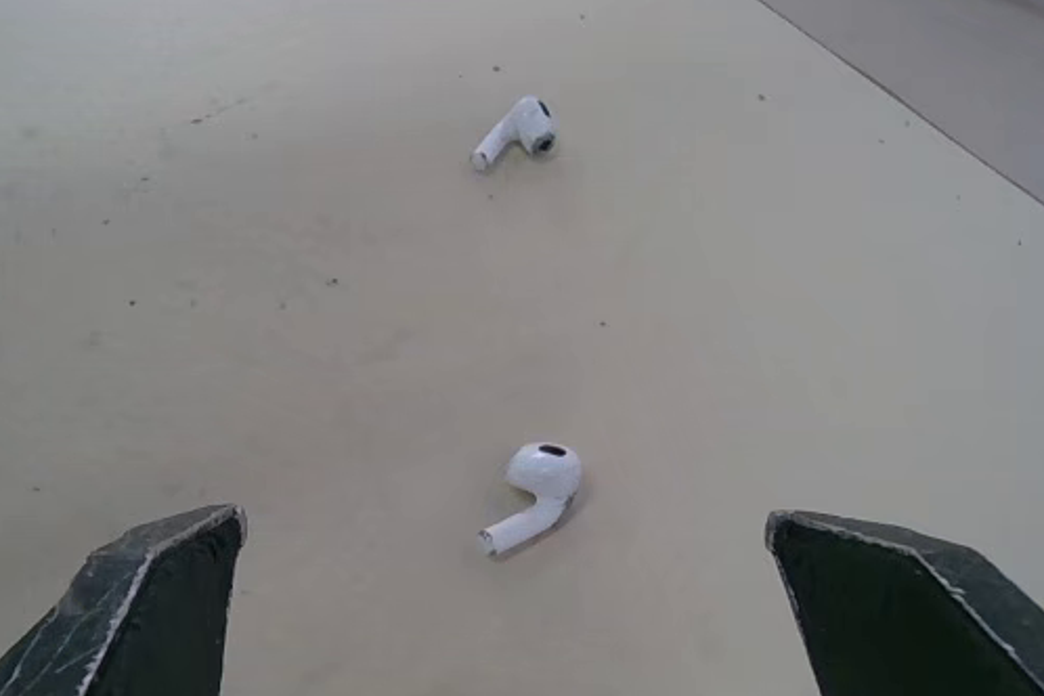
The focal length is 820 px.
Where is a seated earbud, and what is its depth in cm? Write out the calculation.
Pixel: (546, 468)
Endpoints: (506, 551), (558, 446)
Size in pixels = sqrt((558 - 506)^2 + (551 - 446)^2) = 117 px
Physical size: about 2.6 cm
Distance = focal length * physical size / size in pixels = 820 * 2.6 / 117 = 18.2 cm
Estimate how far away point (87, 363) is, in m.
0.195
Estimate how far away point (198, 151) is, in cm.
23.8
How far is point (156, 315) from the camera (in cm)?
20.5
